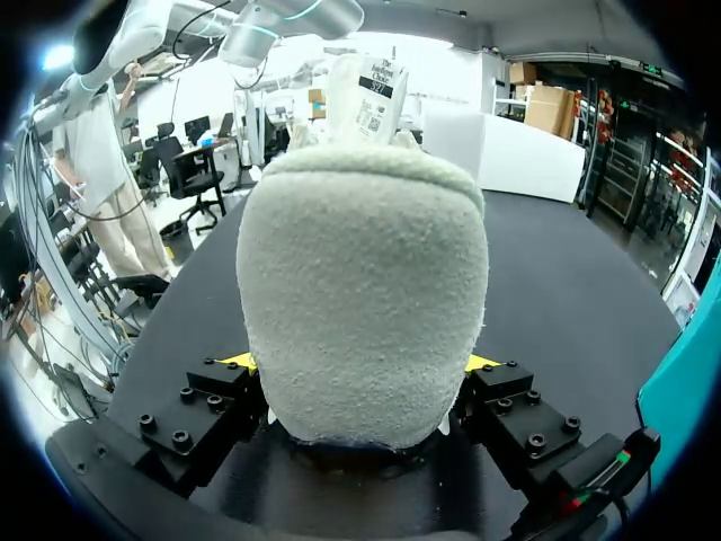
The surface at (185, 239) is at a depth of 54.8 in.
Comparing the surface at (517, 141) and the surface at (443, 306), the more distant object is the surface at (517, 141).
From the camera's viewpoint, the closer of the surface at (245, 349) and the surface at (478, 125) is the surface at (245, 349).
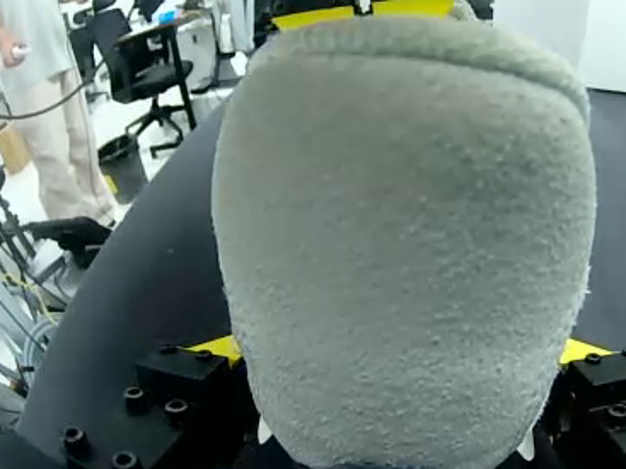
The surface at (582, 101) is at a depth of 1.6 in.
Comparing the surface at (111, 181) and the surface at (602, 45), the more distant object is the surface at (111, 181).
From the camera's viewpoint, the closer of the surface at (205, 63) and the surface at (169, 319) is the surface at (169, 319).
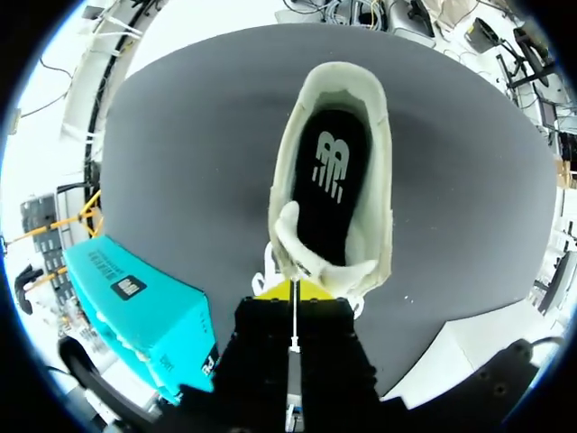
The surface at (313, 65) is at a depth of 6.8 in.
Comparing the surface at (419, 343) and the surface at (300, 75), the more distant object is the surface at (419, 343).
From the camera's viewpoint, the closer of the surface at (194, 310) and the surface at (436, 111) is the surface at (436, 111).
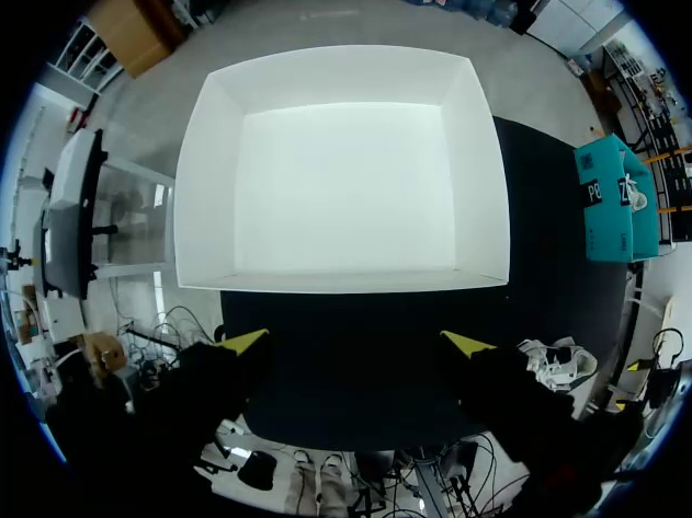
The surface at (329, 95) is at a depth of 12.6 in.
Comparing the surface at (429, 221) and the surface at (179, 251), the more distant object is the surface at (429, 221).
From the camera's viewpoint, the closer of the surface at (490, 320) and the surface at (478, 164) is the surface at (478, 164).
